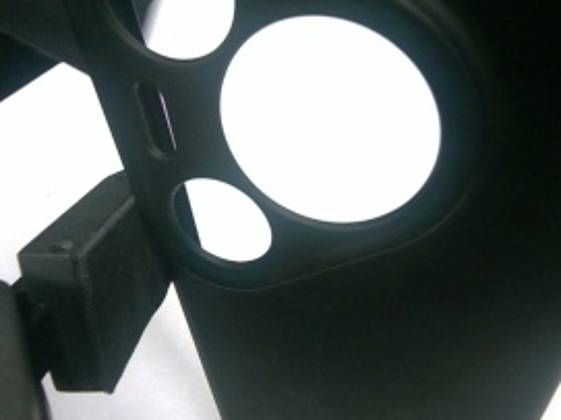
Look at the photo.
Prompt: For this image, determine the depth of the spot at [547, 290].
(1) 25.5 centimetres
(2) 7.2 centimetres
(3) 3.8 centimetres
(4) 13.5 centimetres
Response: (2)

Prompt: Report the depth value at the spot at [90, 385].
(1) 3.8 centimetres
(2) 7.8 centimetres
Response: (2)

Prompt: The spot at [344, 336] is how far from the camera?
(1) 42.6 centimetres
(2) 25.1 centimetres
(3) 14.7 centimetres
(4) 8.7 centimetres
Response: (4)

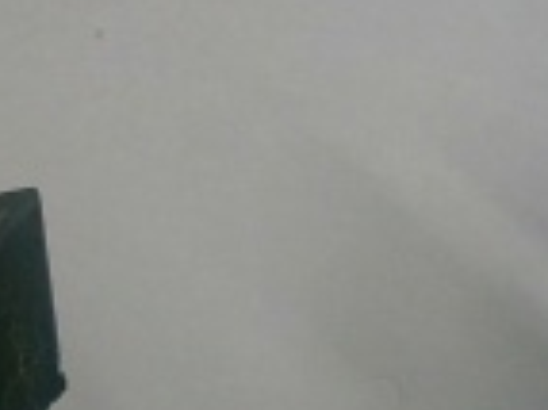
Prompt: For this image, determine the depth of the spot at [369, 281].
(1) 14.8 centimetres
(2) 21.2 centimetres
(3) 10.4 centimetres
Response: (1)

Prompt: Report the depth value at the spot at [162, 151].
(1) 9.2 centimetres
(2) 17.6 centimetres
Response: (2)

Prompt: The spot at [224, 293] is how far from the camera?
(1) 26.8 centimetres
(2) 15.6 centimetres
(3) 9.1 centimetres
(4) 5.3 centimetres
Response: (2)

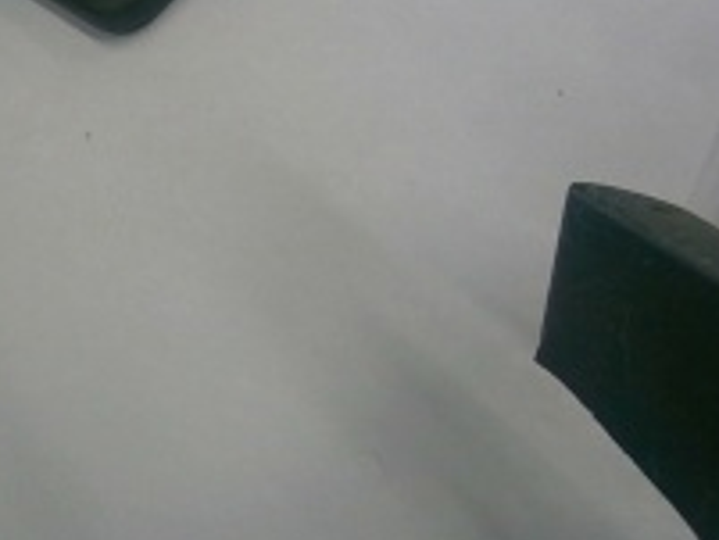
Prompt: For this image, determine the depth of the spot at [80, 509].
(1) 3.5 centimetres
(2) 15.2 centimetres
(3) 7.3 centimetres
(4) 1.7 centimetres
Response: (2)

Prompt: Report the depth value at the spot at [119, 284].
(1) 17.2 centimetres
(2) 9.6 centimetres
(3) 5.4 centimetres
(4) 30.9 centimetres
Response: (1)

Prompt: The spot at [688, 76] is how far from the camera?
(1) 9.5 centimetres
(2) 32.0 centimetres
(3) 58.9 centimetres
(4) 17.4 centimetres
Response: (4)

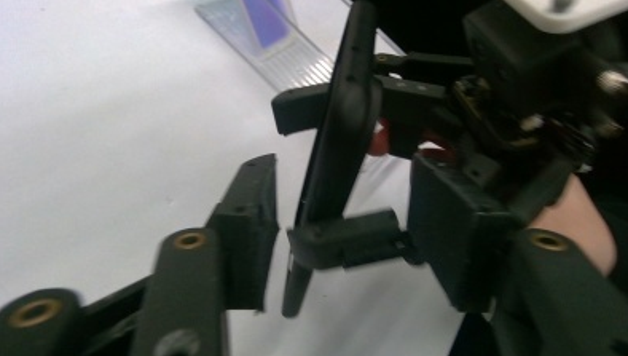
Prompt: For this image, determine the depth of the spot at [203, 66].
(1) 51.7 centimetres
(2) 80.8 centimetres
(3) 33.1 centimetres
(4) 21.2 centimetres
Response: (3)

Prompt: Report the depth value at the spot at [123, 214].
(1) 40.9 centimetres
(2) 23.7 centimetres
Response: (2)

Prompt: The spot at [201, 182] is how far from the camera?
(1) 13.6 centimetres
(2) 27.4 centimetres
Response: (2)

